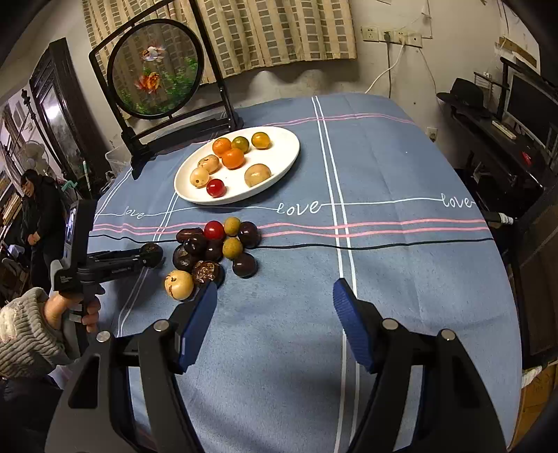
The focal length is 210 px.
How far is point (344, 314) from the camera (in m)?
0.096
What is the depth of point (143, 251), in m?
0.290
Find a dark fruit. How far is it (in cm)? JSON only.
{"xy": [244, 266], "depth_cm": 24.6}
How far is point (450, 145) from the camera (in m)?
1.010
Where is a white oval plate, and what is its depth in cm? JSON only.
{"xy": [279, 156], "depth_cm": 39.8}
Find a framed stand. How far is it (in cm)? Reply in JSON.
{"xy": [142, 153], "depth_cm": 56.6}
